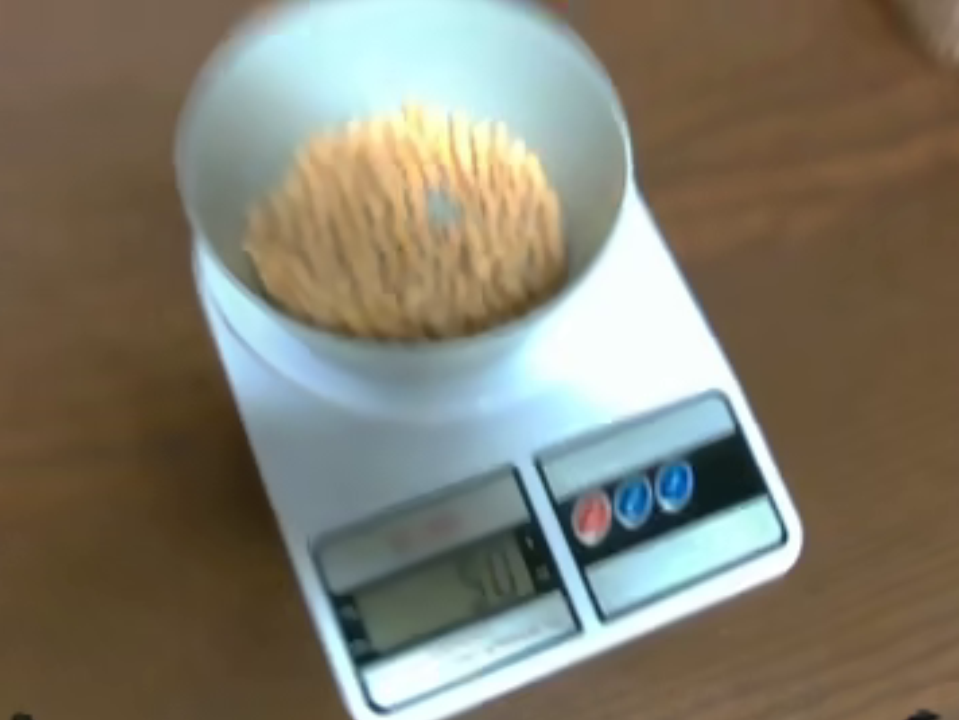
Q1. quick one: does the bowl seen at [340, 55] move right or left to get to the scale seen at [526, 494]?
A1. right

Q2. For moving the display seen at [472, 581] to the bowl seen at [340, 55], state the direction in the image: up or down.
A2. up

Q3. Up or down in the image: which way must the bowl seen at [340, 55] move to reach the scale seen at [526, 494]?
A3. down

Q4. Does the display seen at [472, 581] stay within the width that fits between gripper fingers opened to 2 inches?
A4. yes

